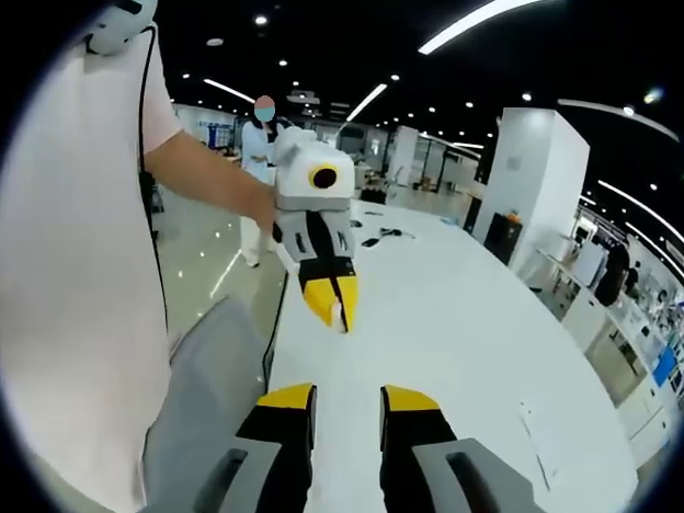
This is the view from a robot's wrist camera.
(1) How far away from the viewer does point (536, 329) sit (inches)?
Solution: approximately 25.3 in
(2) Would the table located at (466, 333) be farther from the viewpoint than point (506, 216)? Write 1 for yes and 0 for no.
Solution: 0
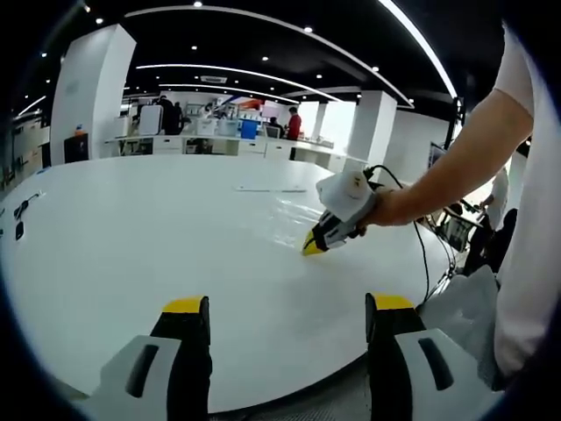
(3) How far away from the viewer does the table located at (131, 228) sit (inches)?
Solution: approximately 12.2 in
(4) Would the bag located at (285, 210) be farther from the viewpoint than point (343, 333)? Write 1 for yes and 0 for no.
Solution: 1
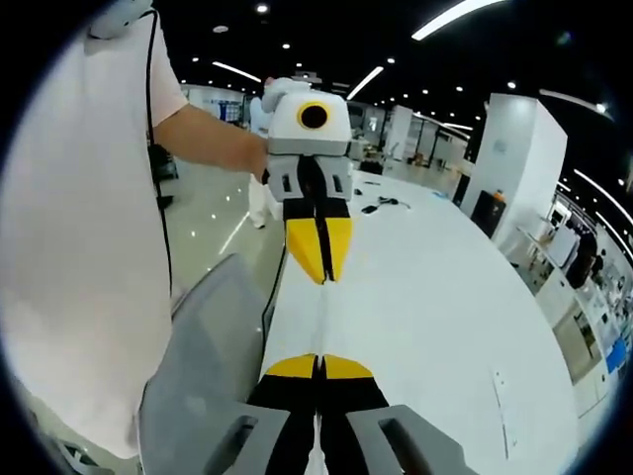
(5) How far away from the viewer does the white table located at (435, 307) sit (inches)?
Solution: approximately 20.8 in
(6) Would point (205, 197) be farther from the viewpoint than point (234, 266)? Write 1 for yes and 0 for no.
Solution: 1
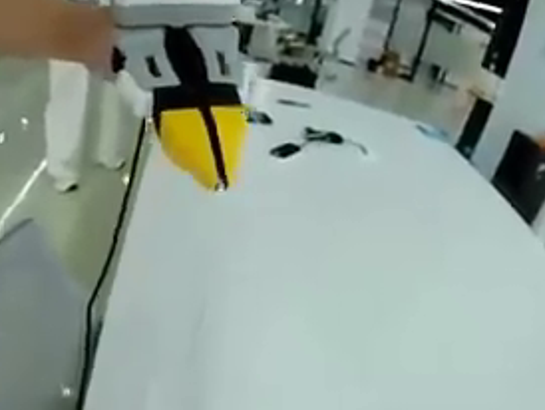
(7) How far away from the viewer does point (341, 14) sit (inches)?
Solution: approximately 243.1 in
(8) Would the white table located at (392, 331) be farther from the viewpoint than point (82, 104)? Write 1 for yes and 0 for no.
Solution: 0
